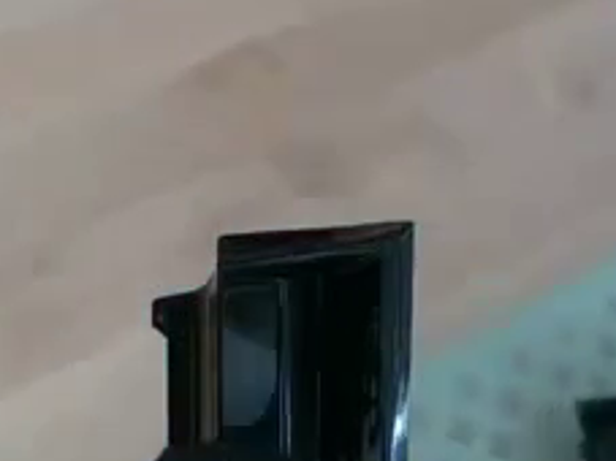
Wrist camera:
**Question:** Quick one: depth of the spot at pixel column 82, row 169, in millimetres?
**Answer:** 366 mm

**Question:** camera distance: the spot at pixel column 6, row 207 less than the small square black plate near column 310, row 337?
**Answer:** no

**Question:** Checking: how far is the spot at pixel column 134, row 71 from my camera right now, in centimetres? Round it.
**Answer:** 39 cm

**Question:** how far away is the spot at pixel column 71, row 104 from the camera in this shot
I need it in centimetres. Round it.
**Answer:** 37 cm

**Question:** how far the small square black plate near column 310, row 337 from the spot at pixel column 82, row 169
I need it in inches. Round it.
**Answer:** 11 in

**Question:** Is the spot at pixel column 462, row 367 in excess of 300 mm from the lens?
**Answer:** no

